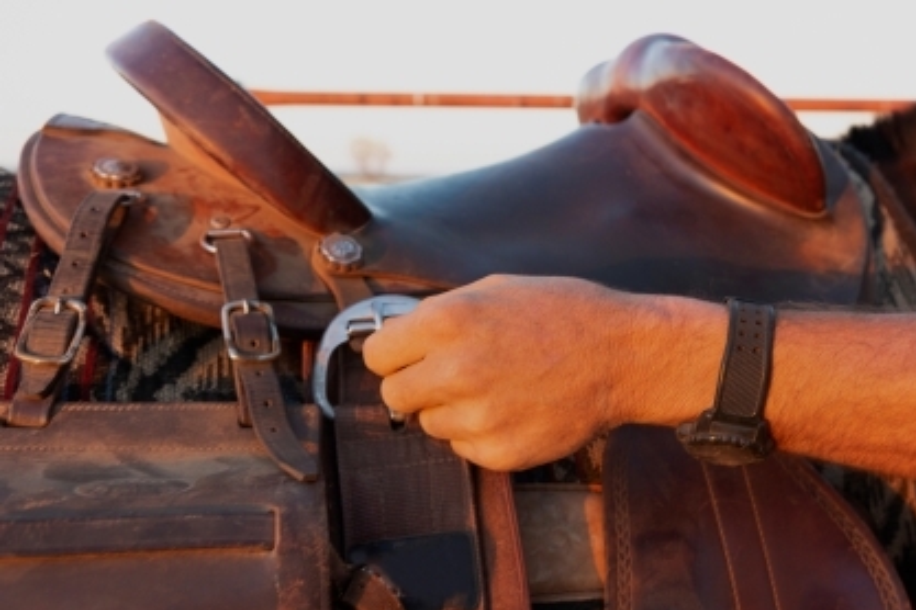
The width across the black leather wristband works out to 0.018 m.
Looking through the camera, the black leather wristband is about 0.523 m away.
